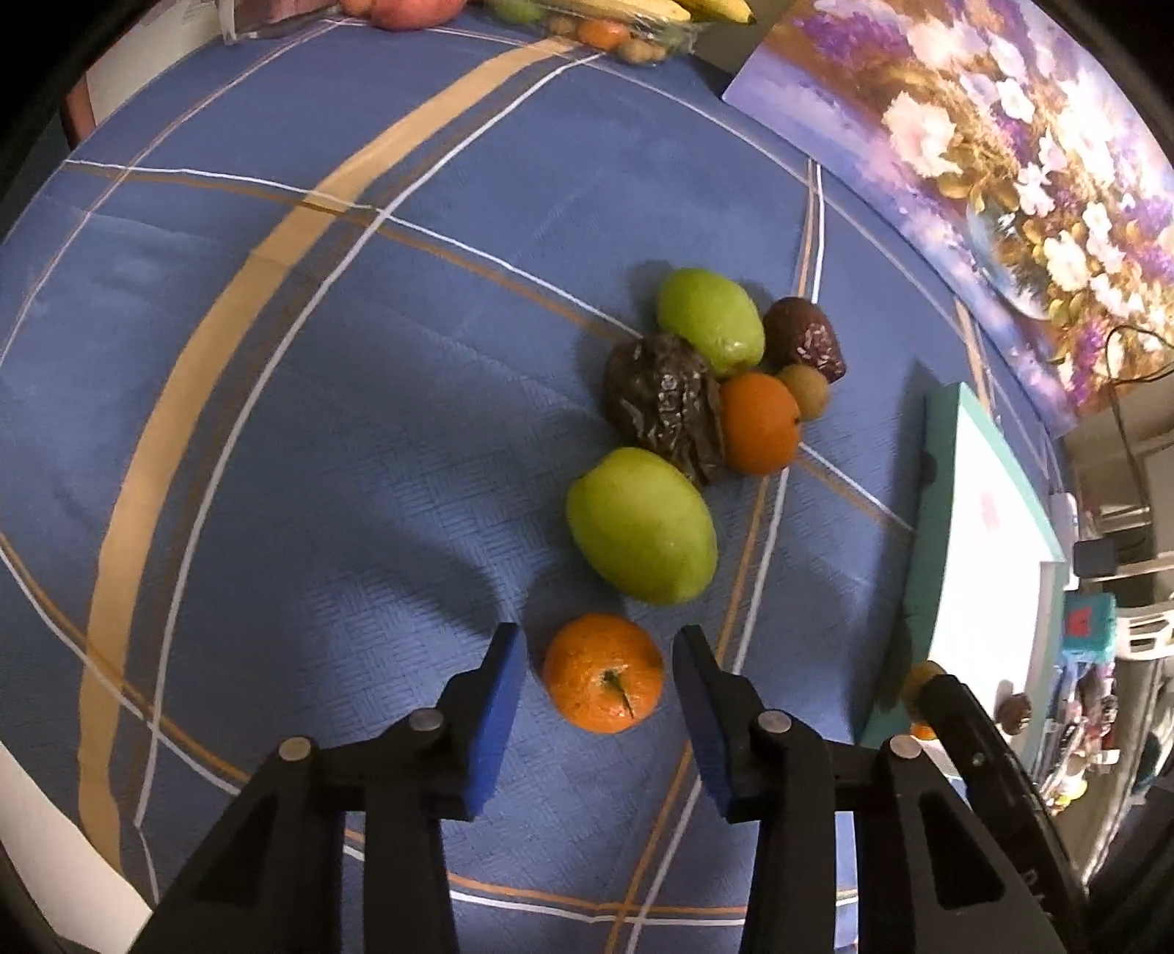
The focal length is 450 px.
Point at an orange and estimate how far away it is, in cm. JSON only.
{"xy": [605, 667], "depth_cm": 11.9}
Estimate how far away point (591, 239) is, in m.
0.169
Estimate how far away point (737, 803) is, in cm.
6.1
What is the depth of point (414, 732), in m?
0.069
